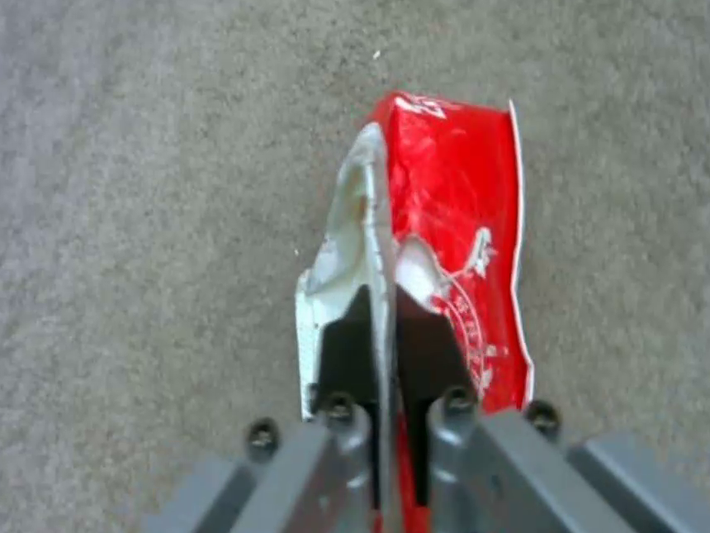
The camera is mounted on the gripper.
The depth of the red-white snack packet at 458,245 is 13.9 cm.
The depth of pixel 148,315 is 17.3 cm.
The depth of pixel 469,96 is 18.5 cm.
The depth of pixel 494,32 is 19.1 cm.
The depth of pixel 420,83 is 18.8 cm.
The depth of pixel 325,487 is 7.7 cm.
